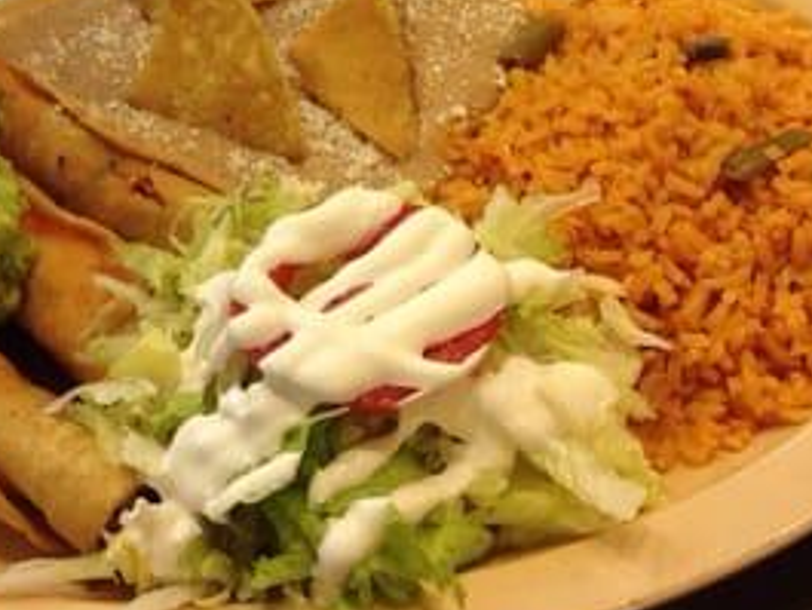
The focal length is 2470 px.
Is the shredded lettuce @ (421, 449)'s width bigger than 6.8 inches?
=> nope
Estimate the sour cream drizzle @ (350, 366)'s real width, not how big it looks in the image. Report lengths in inches.
=> That'd be about 2.6 inches.
Not the pixel distance, the real one: how far is the shredded lettuce @ (421, 449) from the sour cream drizzle @ (350, 366), in inches?
=> Roughly 1.0 inches in a straight line.
distance camera the shredded lettuce @ (421, 449)
Report lengths in inches.
=> Close to 19.4 inches.
